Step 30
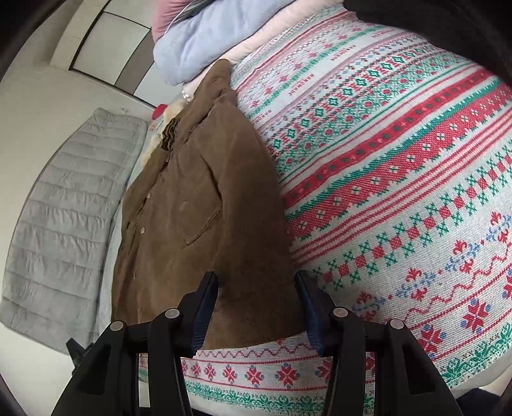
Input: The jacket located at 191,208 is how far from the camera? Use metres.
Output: approx. 0.222m
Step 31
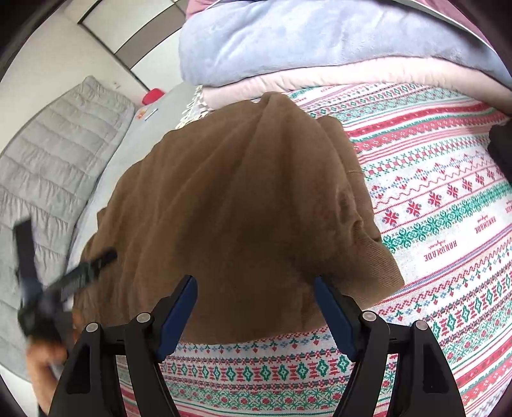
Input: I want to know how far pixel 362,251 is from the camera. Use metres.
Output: approx. 0.126m
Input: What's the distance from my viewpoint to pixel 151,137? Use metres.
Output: approx. 0.626m
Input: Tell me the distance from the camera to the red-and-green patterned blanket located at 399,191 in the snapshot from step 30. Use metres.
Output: approx. 0.095m
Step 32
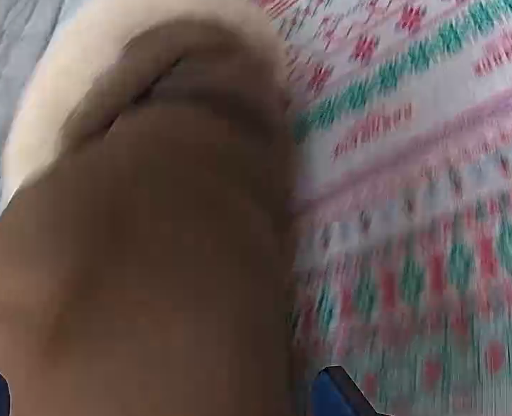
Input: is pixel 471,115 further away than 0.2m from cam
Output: no
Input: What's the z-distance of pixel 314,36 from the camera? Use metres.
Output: approx. 0.206m
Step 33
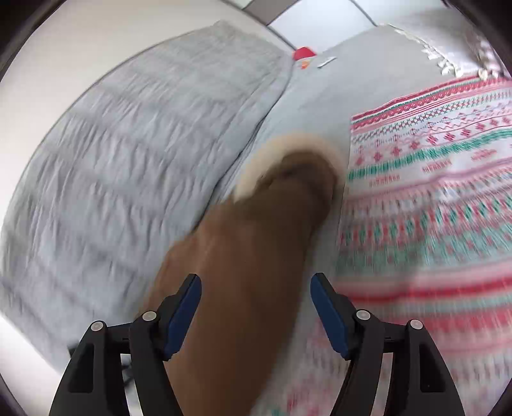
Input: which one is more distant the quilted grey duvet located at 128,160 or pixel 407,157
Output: the quilted grey duvet located at 128,160
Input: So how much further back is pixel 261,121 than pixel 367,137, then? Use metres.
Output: approx. 0.364m
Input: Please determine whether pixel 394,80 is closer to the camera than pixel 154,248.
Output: yes
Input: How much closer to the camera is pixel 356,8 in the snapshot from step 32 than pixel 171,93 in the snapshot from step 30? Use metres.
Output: 1.600m
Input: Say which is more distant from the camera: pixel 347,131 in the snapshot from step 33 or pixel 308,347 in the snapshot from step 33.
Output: pixel 347,131 in the snapshot from step 33
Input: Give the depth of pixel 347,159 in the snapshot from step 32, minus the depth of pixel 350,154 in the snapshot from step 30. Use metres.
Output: 0.039m
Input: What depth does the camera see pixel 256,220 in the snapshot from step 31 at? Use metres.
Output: approx. 0.182m
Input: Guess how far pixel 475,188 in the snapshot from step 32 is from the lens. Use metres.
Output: approx. 0.127m
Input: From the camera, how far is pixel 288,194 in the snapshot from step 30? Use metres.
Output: approx. 0.160m
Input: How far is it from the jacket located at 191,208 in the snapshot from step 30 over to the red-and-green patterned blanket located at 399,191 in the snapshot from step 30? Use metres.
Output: approx. 0.205m
